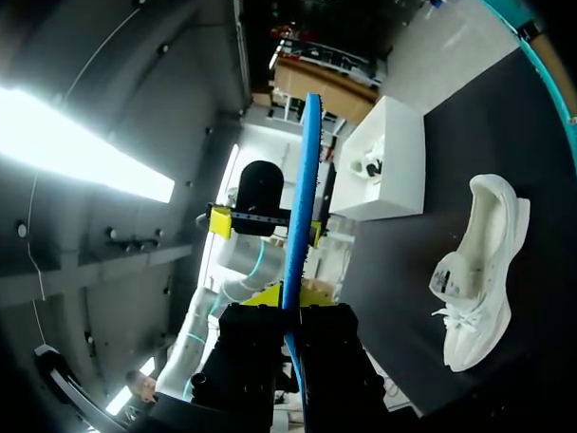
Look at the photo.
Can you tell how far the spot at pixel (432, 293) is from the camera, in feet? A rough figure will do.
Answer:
1
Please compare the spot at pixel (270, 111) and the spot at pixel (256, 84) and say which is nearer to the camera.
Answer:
spot at pixel (256, 84)
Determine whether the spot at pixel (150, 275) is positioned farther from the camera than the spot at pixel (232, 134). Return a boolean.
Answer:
False
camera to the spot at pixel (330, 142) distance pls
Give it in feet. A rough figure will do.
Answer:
16
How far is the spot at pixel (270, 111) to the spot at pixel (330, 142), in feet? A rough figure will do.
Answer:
6
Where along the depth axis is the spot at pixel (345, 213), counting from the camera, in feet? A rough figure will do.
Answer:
2
